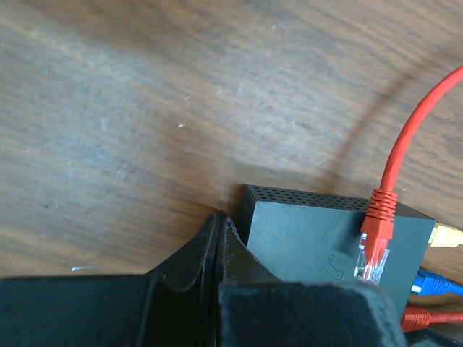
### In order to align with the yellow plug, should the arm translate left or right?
Right

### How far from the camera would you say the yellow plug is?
About 16.7 cm

